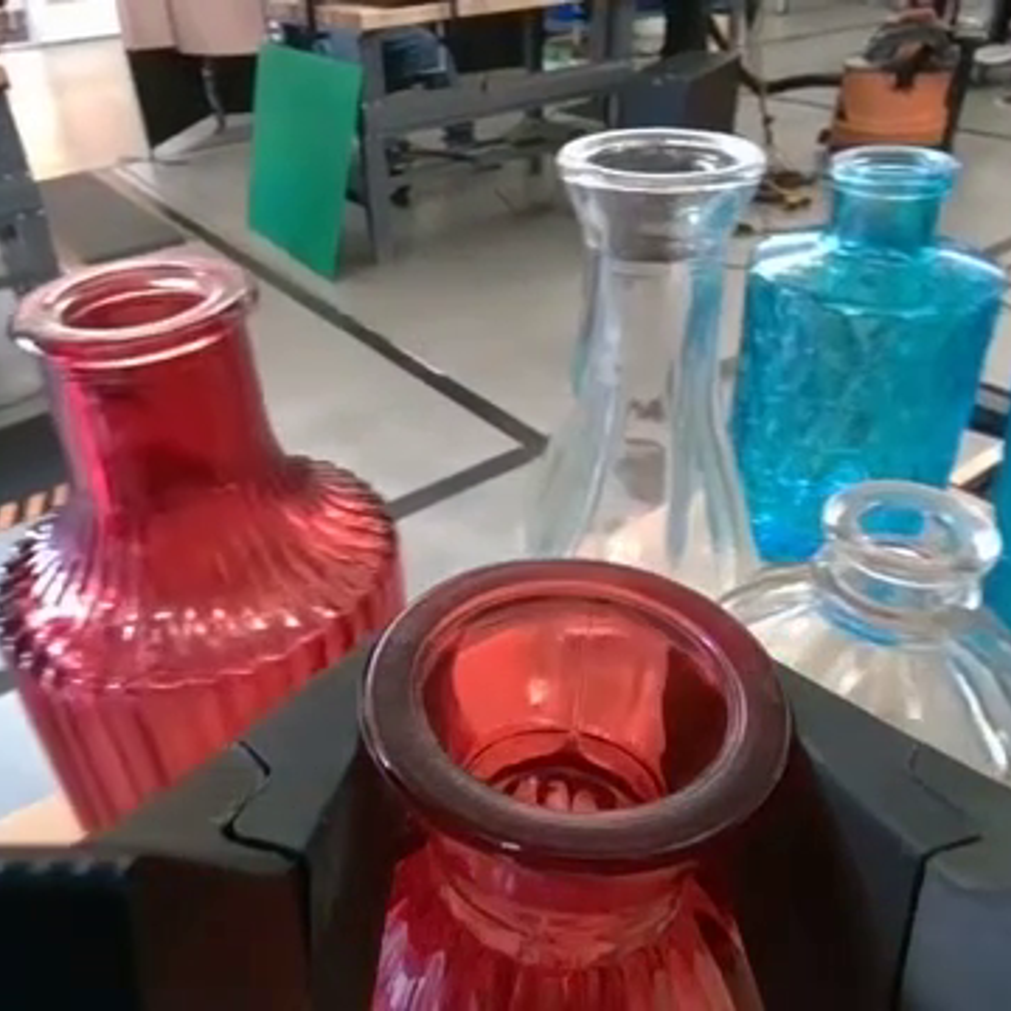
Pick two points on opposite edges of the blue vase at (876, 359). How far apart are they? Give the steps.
Physical span ≈ 5.7 cm
Opposite edges: (743, 343), (977, 371)
Apparent span = √((977 − 743)² + (371 − 343)²) = 236 px
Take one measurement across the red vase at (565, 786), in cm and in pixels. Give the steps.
Physical span ≈ 3.0 cm
Opposite edges: (397, 786), (773, 786)
Apparent span = 773 − 397 = 376 px
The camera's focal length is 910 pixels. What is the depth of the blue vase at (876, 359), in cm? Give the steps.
Distance = focal length × physical span ÷ apparent span = 910 × 5.7 ÷ 236 = 22.0 cm
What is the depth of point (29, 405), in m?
2.557
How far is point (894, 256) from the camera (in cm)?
22.0
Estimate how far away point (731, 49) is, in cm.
372.1
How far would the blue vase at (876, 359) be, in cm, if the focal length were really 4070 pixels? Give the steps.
Distance = focal length × physical span ÷ apparent span = 4070 × 5.7 ÷ 236 = 98.3 cm
